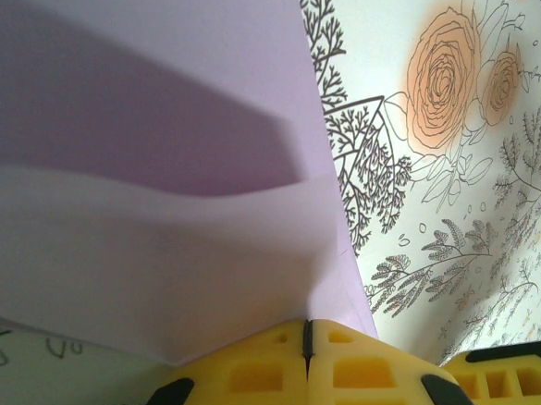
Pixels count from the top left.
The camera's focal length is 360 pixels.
Find the distance between the sheet at (166, 167) and the camera.
1: 0.10 m
2: 0.17 m
3: 0.06 m
4: 0.29 m
3

does the gripper need to shift left to line up with the sheet at (166, 167)
1: No
2: Yes
2

What's the tool-frame vertical offset between the gripper's line and the sheet at (166, 167)?
1: up 0.05 m
2: down 0.05 m
1

